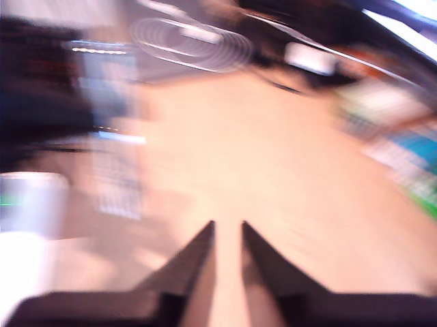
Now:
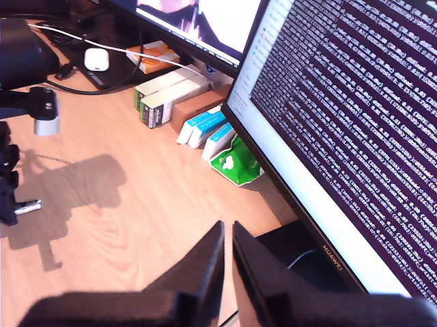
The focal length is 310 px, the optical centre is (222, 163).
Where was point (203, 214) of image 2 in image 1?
[387, 242]
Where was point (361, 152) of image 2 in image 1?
out of view
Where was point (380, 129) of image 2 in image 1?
out of view
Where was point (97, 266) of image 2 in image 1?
hidden
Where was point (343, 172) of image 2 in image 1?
out of view
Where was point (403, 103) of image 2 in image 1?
out of view
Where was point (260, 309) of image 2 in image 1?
on the gripper
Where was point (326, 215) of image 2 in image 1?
out of view
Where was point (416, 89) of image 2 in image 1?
out of view
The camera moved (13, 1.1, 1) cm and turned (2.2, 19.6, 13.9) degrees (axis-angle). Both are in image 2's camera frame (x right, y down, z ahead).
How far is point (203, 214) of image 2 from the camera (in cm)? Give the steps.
Match in image 1: (387, 242)
Lens distortion: small
Corrected for the turn = (387, 242) rotated by (-2.2, -19.6, -13.9) degrees = (283, 219)
Parallax in x = 283 - 203 = 80 px
Pixels from centre = 283 - 222 = 61 px
Depth = (focal length * move right - pixels from centre * move ahead) / parallax = (310 * 13 - 61 * 1) / 80 = (4030 - 61) / 80 = 3969 / 80 = 49.6 cm
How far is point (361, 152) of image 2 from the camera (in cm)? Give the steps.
Match in image 1: out of view, so can't triangulate
Estimated depth: about 31.7 cm
